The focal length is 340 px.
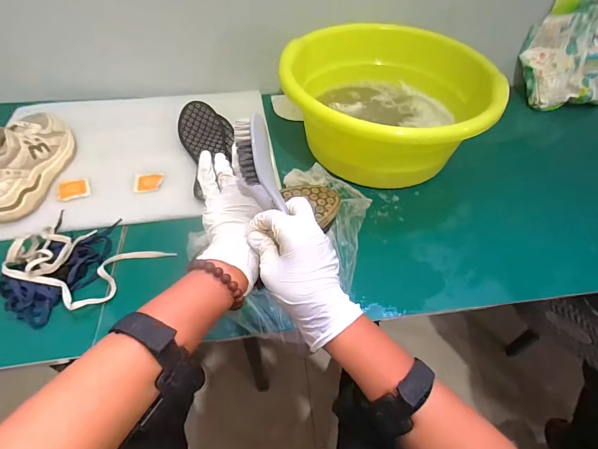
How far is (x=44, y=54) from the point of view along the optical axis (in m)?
0.847

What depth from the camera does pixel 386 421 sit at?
30.9 cm

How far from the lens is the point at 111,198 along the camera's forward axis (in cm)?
60.3

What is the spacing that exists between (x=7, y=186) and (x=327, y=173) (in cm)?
50.1

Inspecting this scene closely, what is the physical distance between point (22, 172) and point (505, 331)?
1.271 m

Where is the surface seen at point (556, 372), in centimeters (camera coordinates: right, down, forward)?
(84.0, 48.2, 105.9)

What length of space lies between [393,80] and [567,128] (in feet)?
1.774

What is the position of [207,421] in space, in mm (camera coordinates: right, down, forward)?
(-264, 577, 1029)

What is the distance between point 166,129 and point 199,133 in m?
0.077

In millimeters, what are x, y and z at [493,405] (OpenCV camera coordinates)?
(622, 575, 1049)

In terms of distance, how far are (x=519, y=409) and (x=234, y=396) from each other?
870mm

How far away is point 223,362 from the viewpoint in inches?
42.72

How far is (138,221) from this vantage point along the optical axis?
57.9 centimetres

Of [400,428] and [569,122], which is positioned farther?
[569,122]

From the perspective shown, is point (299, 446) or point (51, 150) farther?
point (299, 446)

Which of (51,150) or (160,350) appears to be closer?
(160,350)

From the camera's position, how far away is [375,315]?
1.589 feet

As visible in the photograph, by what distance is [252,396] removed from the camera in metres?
1.061

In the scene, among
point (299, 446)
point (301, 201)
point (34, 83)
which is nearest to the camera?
point (301, 201)

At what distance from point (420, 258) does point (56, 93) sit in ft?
3.095

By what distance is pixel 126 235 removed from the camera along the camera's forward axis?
1.856 feet

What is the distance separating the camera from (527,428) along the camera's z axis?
3.226ft

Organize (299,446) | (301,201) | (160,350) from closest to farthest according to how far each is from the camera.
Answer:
(160,350) < (301,201) < (299,446)
